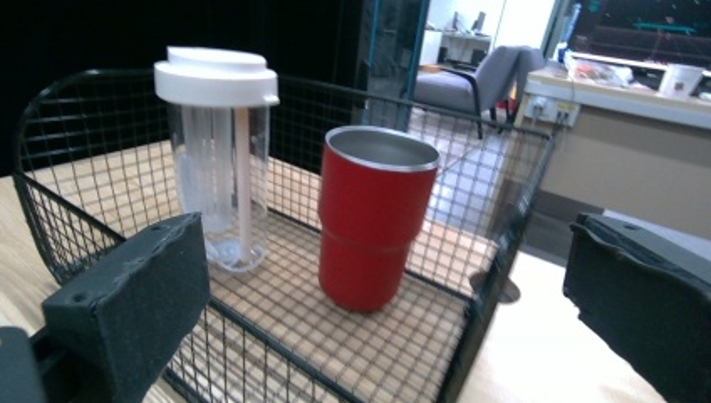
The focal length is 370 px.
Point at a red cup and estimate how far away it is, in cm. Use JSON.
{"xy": [378, 217], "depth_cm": 24.5}
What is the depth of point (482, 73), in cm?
314.3
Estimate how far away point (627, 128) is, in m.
1.234
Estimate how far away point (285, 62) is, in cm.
145.0
